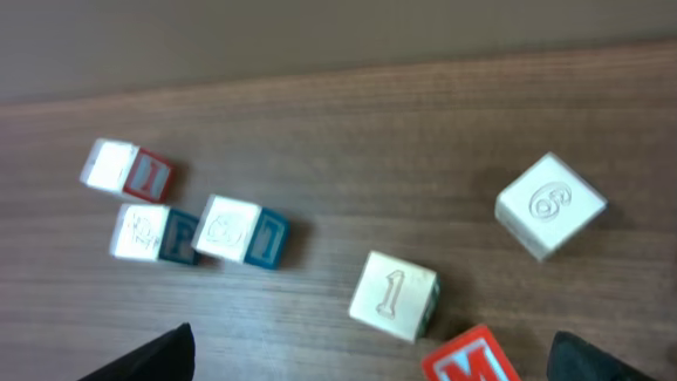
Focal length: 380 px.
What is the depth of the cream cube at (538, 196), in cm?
15.6
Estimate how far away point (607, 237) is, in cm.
18.0
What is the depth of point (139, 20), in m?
0.225
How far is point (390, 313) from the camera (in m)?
0.165
